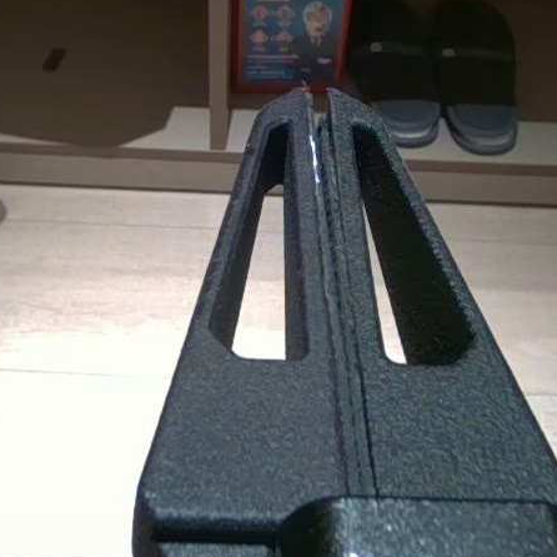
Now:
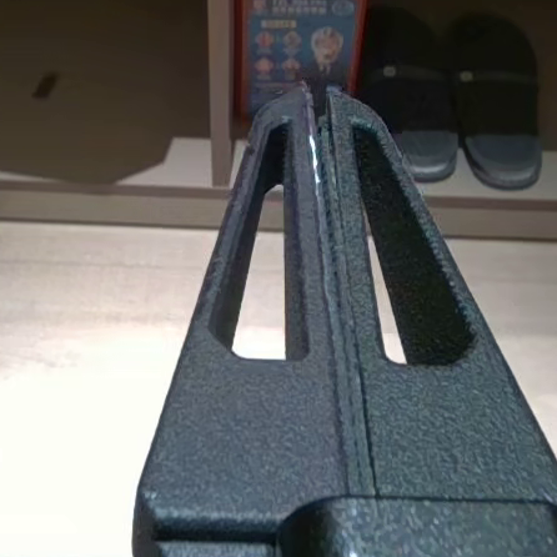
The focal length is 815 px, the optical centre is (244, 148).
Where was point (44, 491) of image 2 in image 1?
[52, 422]
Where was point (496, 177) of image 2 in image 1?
[475, 143]
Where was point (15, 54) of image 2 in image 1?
[25, 31]
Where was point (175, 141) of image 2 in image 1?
[175, 110]
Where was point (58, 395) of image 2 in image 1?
[65, 338]
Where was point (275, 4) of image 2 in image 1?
out of view
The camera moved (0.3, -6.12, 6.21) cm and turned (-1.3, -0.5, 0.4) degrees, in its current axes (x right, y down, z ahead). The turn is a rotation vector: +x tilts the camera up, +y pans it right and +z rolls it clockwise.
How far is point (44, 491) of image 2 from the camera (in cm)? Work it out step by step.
In image 1: (52, 422)
Lens distortion: small
Without the rotation = (52, 422) rotated by (1.3, 0.5, -0.4) degrees = (63, 402)
Disparity in y = 402 - 491 = -89 px
Pixels from centre = 402 - 148 = 254 px
Depth = (focal length * move down - pixels from centre * move ahead) / disparity = (815 * (-6.12) - 254 * 6.21) / (-89) = (-4987.8 - 1577.34) / (-89) = -6565.14 / (-89) = 73.8 cm
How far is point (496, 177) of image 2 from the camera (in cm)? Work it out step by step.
In image 1: (475, 143)
Lens distortion: small
Without the rotation = (475, 143) rotated by (1.3, 0.5, -0.4) degrees = (483, 123)
Disparity in y = 123 - 177 = -54 px
Pixels from centre = 123 - 148 = -25 px
Depth = (focal length * move down - pixels from centre * move ahead) / disparity = (815 * (-6.12) - (-25) * 6.21) / (-54) = (-4987.8 - (-155.25)) / (-54) = -4832.55 / (-54) = 89.5 cm
